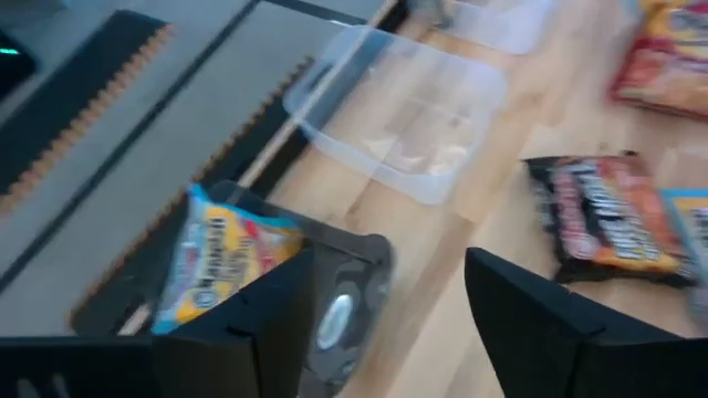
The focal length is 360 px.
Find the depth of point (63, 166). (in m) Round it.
Approx. 1.6 meters
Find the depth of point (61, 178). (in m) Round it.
Approx. 1.6 meters
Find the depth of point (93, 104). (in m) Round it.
Approx. 1.8 meters
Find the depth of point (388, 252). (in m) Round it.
Approx. 0.4 meters
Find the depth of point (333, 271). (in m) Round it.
Approx. 0.4 meters
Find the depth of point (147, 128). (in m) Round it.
Approx. 1.7 meters
